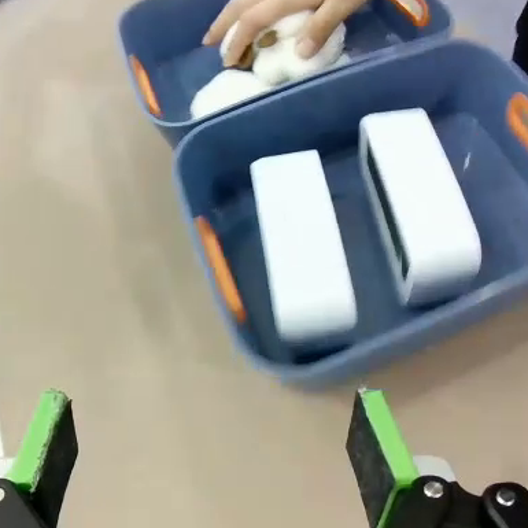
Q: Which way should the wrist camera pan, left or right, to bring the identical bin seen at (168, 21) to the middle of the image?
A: left
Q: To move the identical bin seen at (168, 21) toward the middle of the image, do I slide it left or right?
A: right
